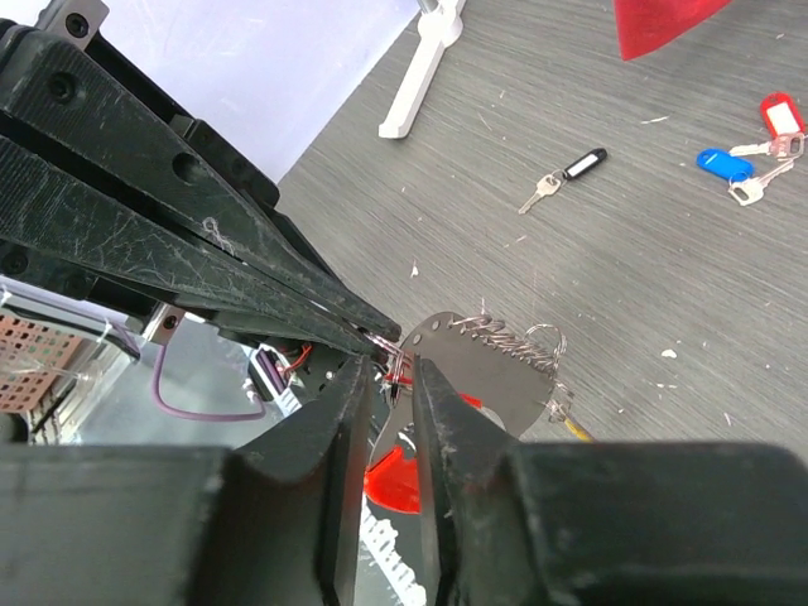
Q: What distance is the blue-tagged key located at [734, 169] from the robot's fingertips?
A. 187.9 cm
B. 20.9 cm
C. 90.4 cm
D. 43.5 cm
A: D. 43.5 cm
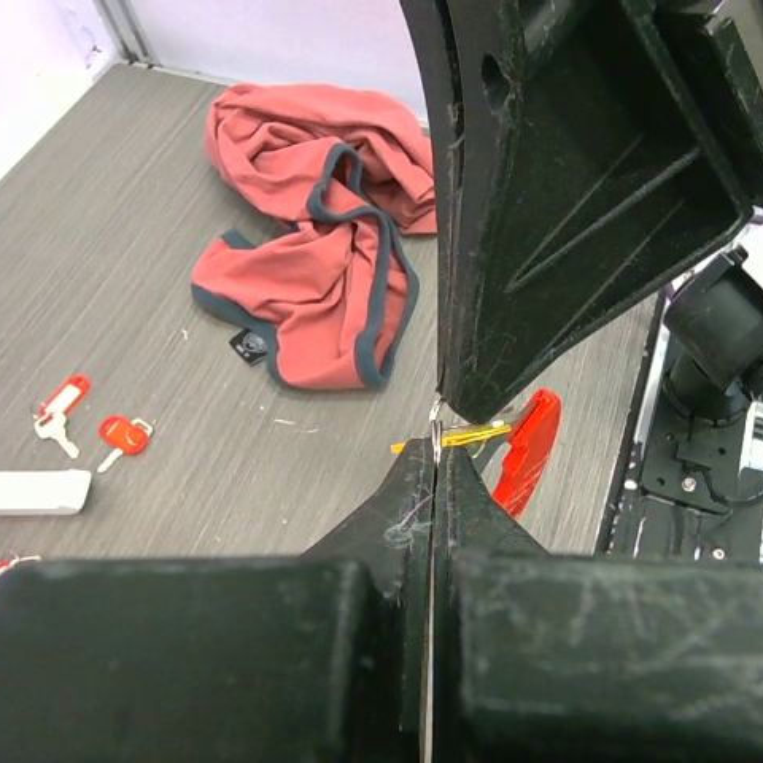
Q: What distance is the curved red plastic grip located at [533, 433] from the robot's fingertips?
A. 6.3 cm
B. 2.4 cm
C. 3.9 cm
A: A. 6.3 cm
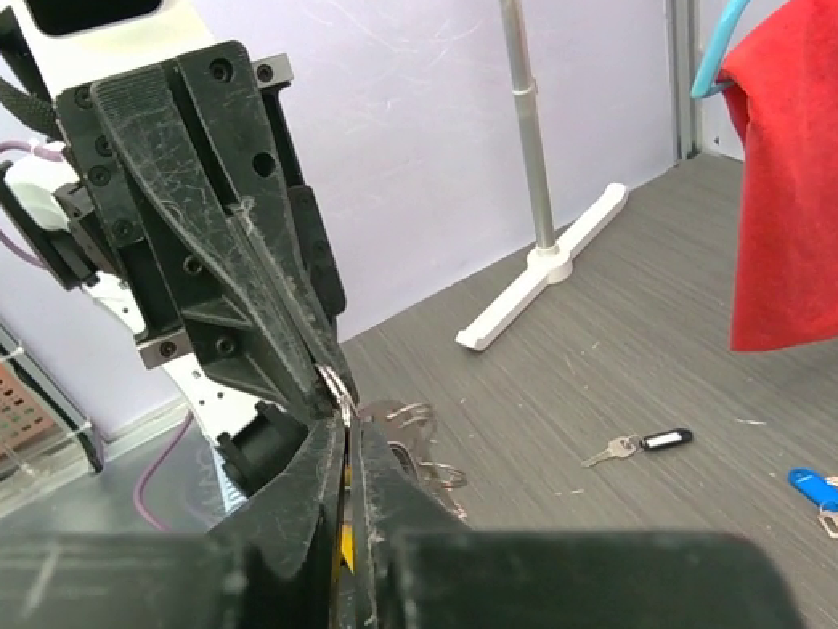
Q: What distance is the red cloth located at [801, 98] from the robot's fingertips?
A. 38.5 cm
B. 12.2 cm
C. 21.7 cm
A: A. 38.5 cm
